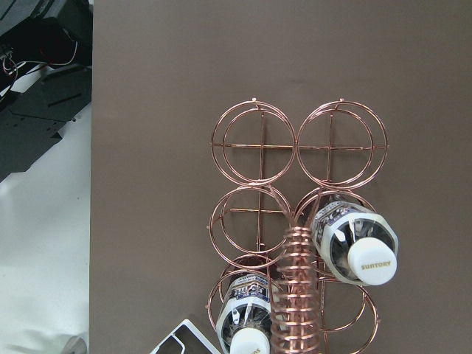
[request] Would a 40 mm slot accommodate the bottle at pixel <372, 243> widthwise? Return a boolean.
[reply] False
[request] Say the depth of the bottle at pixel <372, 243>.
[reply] 265 mm.
